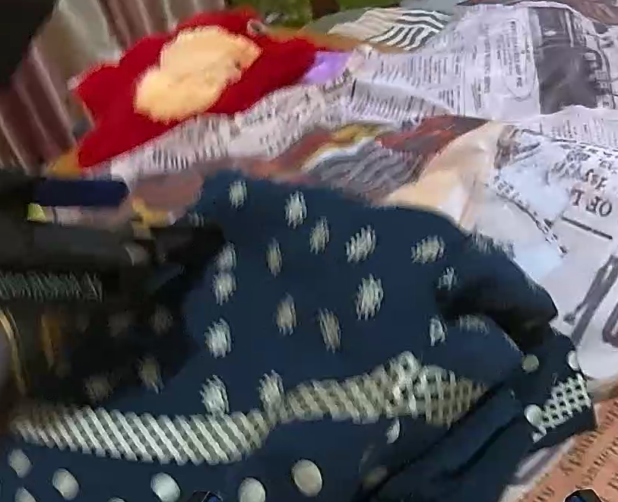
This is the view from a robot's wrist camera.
Question: distance the surface at (279, 21) and the surface at (80, 348)
(Unit: metres)
Answer: 1.464 metres

Question: distance the surface at (103, 170) and the surface at (415, 226)
(Unit: metres)
Answer: 0.241 metres

Question: distance the surface at (32, 500) and the surface at (277, 80)
(Unit: metres)
Answer: 0.472 metres

Question: Give me the depth of the surface at (32, 500). (Unit: metres)
Answer: 0.129 metres

Question: For this image, determine the depth of the surface at (277, 80). (Unit: metres)
Answer: 0.509 metres

